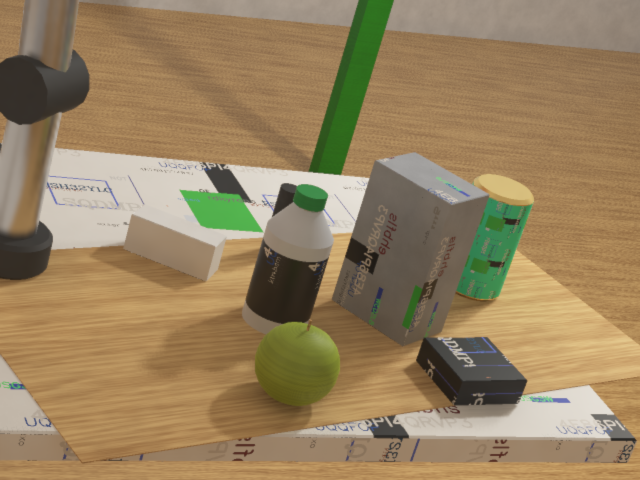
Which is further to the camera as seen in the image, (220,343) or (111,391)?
(220,343)

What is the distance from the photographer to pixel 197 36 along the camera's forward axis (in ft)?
13.327

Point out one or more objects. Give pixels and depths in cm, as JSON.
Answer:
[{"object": "can", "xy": [495, 237], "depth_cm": 155.4}, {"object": "box", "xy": [409, 247], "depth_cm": 142.8}]

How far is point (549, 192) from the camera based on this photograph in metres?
3.726

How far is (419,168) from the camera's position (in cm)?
144.9

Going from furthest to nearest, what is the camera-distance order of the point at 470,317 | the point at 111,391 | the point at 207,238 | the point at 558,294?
the point at 558,294 > the point at 470,317 > the point at 207,238 > the point at 111,391

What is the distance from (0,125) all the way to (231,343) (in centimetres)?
194.8

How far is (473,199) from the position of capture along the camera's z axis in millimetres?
1418

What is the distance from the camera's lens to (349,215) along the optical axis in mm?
1704

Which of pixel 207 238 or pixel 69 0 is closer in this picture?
pixel 69 0

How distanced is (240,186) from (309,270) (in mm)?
338

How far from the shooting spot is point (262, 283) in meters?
1.390

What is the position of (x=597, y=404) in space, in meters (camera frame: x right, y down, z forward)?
(0.269, 0.160, 1.459)

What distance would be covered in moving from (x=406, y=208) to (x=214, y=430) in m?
0.313

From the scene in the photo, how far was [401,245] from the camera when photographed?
143.4 cm

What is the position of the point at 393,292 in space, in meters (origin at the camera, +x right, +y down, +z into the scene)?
(0.071, 0.051, 1.449)

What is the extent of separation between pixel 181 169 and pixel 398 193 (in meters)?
0.354

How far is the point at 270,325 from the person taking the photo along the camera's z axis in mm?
1399
